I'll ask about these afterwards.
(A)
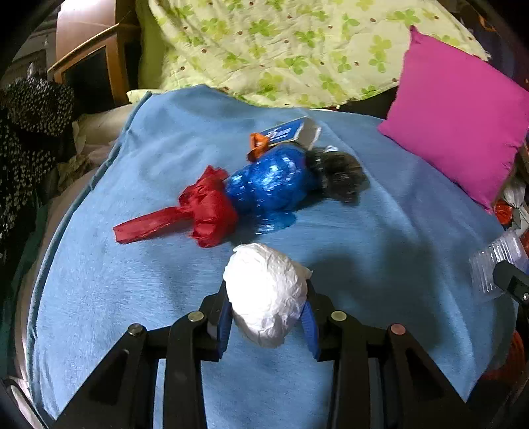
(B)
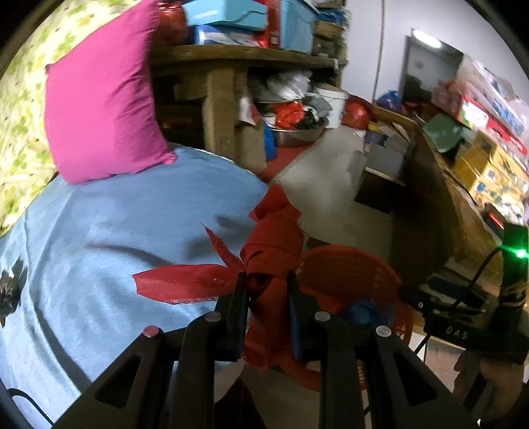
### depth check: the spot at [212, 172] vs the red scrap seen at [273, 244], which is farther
The spot at [212, 172], by depth.

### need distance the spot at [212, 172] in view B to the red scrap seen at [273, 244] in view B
About 276 mm.

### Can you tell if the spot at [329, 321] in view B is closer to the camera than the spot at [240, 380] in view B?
yes

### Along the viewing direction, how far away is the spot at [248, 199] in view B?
Maybe 323 mm.

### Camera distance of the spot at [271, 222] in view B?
I'd say 130 mm.

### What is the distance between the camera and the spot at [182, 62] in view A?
I'd say 586 mm.

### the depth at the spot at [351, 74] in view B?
Depth: 1483 mm.

